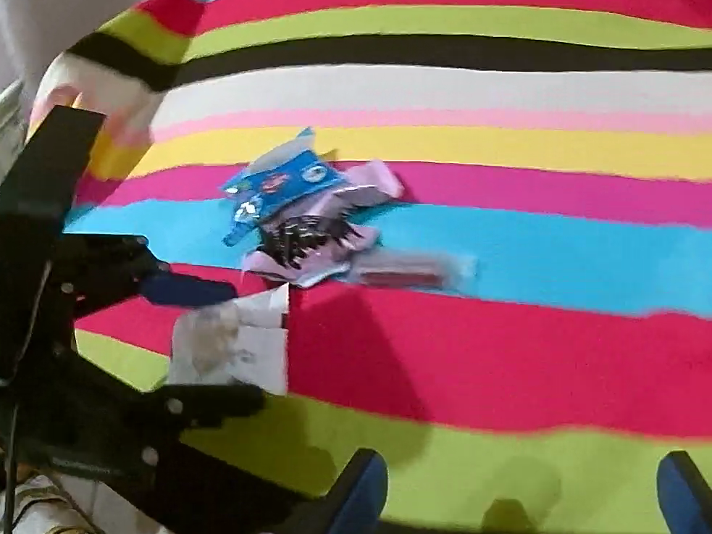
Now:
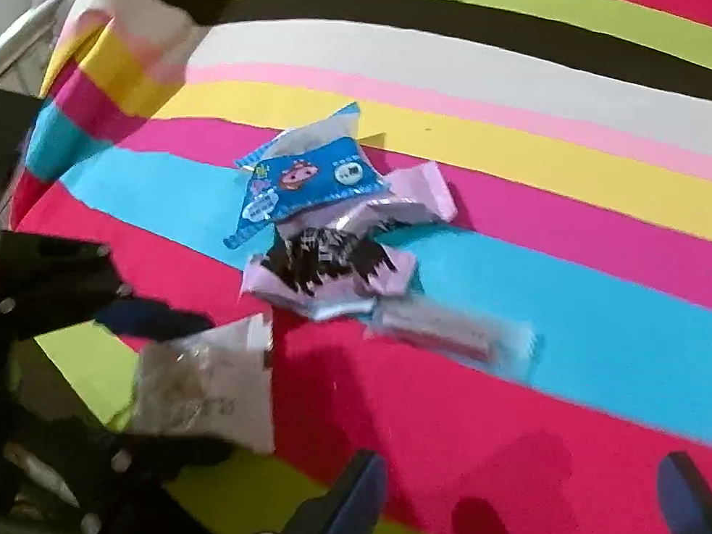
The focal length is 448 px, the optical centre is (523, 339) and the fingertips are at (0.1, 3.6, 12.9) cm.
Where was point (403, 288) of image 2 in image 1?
[370, 245]
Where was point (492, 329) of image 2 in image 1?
[442, 262]
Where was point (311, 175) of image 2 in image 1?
[285, 180]
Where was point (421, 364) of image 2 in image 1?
[392, 299]
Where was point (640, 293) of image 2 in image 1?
[557, 220]
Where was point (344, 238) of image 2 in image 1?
[319, 219]
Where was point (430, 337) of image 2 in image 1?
[394, 274]
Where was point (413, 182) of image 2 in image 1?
[366, 174]
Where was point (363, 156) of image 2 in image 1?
[323, 161]
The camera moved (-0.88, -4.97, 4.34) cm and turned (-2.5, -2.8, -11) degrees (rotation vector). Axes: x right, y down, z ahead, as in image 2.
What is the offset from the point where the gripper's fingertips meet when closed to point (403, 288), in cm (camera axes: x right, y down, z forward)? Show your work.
In image 1: (370, 245)
Lens distortion: too large to triangulate
Depth by eye ≈ 17.4 cm
Right of the camera ≈ -4.8 cm
Down from the camera ≈ -2.1 cm
Offset = (right, down, depth) − fingertips = (-4.8, -2.1, 17.4) − (0.1, 3.6, 12.9) = (-4.9, -5.7, 4.5) cm
Between the fingers? no
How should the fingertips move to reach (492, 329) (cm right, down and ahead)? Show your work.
In image 1: (442, 262)
Lens distortion: small
Without the rotation = (442, 262) rotated by (2.5, 2.8, 11) degrees = (482, 230)
Parallax in y = 230 − 329 = -99 px
Pixels from centre = 230 − 339 = -109 px
Depth = (focal length × move down − pixels from centre × move ahead) ÷ parallax = (448 × (-4.97) − (-109) × 4.34) ÷ (-99) = (-2226.56 − (-473.06)) ÷ (-99) = -1753.5 ÷ (-99) = 17.7 cm
Right of the camera = (x − centre x) × depth ÷ focal length = (492 − 523) × 17.7 ÷ 448 = -1.2 cm
Down from the camera = (y − centre y) × depth ÷ focal length = (329 − 339) × 17.7 ÷ 448 = -0.4 cm
Offset = (right, down, depth) − fingertips = (-1.2, -0.4, 17.7) − (0.1, 3.6, 12.9) = (-1.3, -4.0, 4.8) cm
Between the fingers? no
